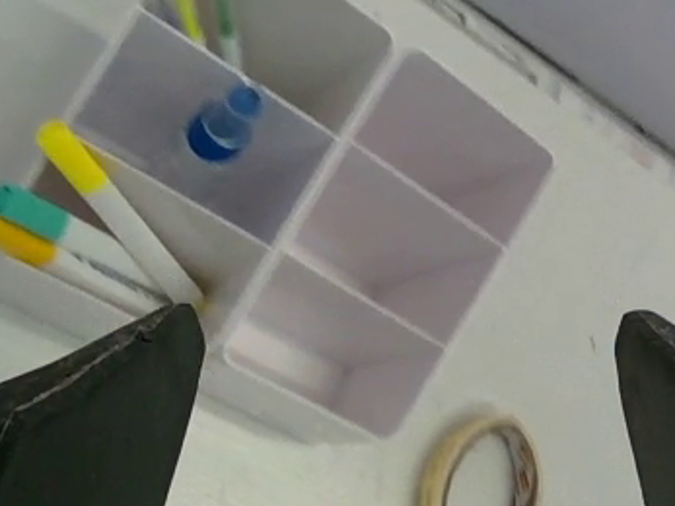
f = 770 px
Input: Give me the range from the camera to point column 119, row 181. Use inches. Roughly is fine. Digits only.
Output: 13
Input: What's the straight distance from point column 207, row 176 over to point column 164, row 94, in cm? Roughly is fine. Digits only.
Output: 4
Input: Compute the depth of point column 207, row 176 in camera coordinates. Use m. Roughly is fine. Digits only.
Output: 0.33
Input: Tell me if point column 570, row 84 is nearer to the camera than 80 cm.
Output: Yes.
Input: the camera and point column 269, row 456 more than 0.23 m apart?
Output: Yes.
